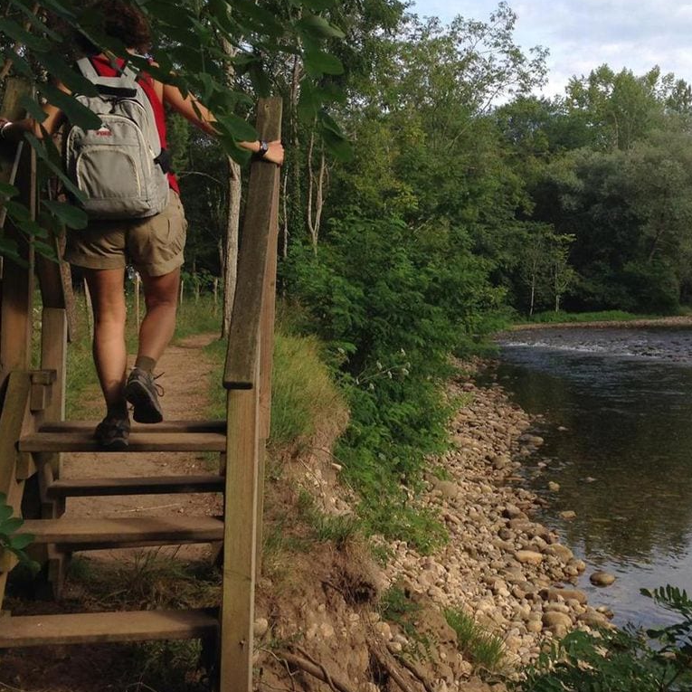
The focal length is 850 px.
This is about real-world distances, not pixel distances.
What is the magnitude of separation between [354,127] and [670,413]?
10.0 metres

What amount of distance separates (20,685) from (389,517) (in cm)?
456

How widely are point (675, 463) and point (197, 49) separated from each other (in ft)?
39.3

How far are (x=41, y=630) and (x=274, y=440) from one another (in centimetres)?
343

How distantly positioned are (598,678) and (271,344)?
1901 mm

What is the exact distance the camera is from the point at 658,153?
139ft

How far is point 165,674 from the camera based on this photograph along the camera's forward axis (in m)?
3.02

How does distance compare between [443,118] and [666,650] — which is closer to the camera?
[666,650]

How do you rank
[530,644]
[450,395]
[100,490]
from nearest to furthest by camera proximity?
[100,490]
[530,644]
[450,395]

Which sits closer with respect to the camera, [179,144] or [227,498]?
[227,498]

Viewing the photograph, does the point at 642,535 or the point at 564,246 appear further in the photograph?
the point at 564,246

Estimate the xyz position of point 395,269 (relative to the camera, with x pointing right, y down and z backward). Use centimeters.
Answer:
(63, -97, -1071)

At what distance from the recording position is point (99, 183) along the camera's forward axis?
112 inches

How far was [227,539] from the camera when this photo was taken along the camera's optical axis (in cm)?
266

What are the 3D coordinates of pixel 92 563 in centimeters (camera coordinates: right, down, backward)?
(-109, 93, -380)

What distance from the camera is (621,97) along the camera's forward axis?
61828 mm

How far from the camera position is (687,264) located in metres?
43.2

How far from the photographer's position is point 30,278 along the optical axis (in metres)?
3.21

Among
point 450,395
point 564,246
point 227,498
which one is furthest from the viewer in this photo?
point 564,246

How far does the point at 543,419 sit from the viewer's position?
15670mm

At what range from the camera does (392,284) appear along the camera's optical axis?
1069cm

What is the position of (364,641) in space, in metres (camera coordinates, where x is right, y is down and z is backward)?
(0.09, 1.40, -4.12)

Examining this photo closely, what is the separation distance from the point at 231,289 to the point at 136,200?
10.3 m
